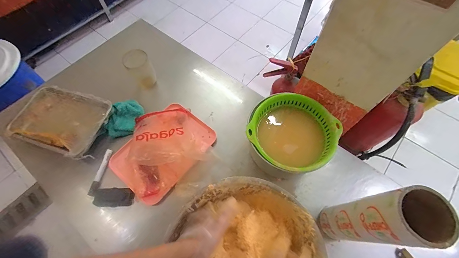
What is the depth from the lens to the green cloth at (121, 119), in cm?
73.0
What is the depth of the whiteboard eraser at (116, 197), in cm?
63.0
